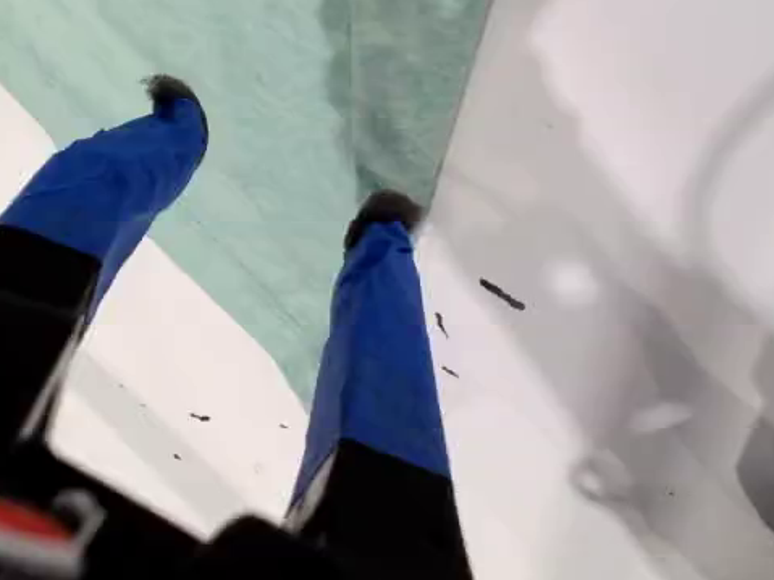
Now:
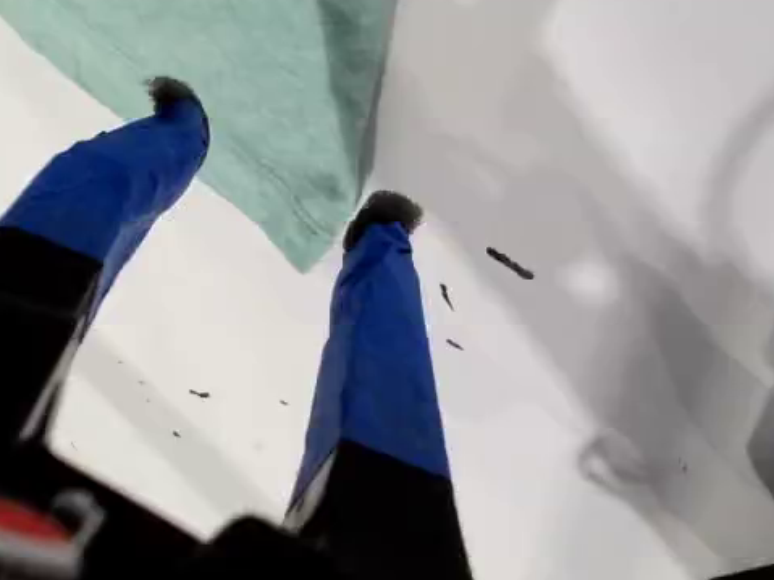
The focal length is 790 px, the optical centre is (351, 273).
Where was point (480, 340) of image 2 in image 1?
[475, 366]
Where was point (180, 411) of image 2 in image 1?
[180, 434]
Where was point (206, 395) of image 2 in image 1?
[205, 418]
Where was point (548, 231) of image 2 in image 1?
[540, 259]
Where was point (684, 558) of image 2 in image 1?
[673, 579]
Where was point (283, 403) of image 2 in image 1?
[282, 426]
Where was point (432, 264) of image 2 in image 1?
[427, 290]
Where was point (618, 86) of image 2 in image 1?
[605, 120]
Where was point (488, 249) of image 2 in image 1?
[482, 280]
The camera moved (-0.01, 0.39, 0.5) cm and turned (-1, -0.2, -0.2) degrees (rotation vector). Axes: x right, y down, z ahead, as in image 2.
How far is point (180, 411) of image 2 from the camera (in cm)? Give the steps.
Same point in image 1: (180, 434)
Lens distortion: small
With the camera's turn undone = (180, 434) rotated by (1, 0.2, 0.2) degrees = (183, 419)
Disparity in y = 419 − 411 = 8 px, too small to triangulate
Estimated depth ≈ 32.8 cm
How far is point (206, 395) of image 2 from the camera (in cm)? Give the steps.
Same point in image 1: (205, 418)
Lens distortion: small
With the camera's turn undone = (205, 418) rotated by (1, 0.2, 0.2) degrees = (208, 403)
Disparity in y = 403 − 395 = 8 px, too small to triangulate
Estimated depth ≈ 31.6 cm
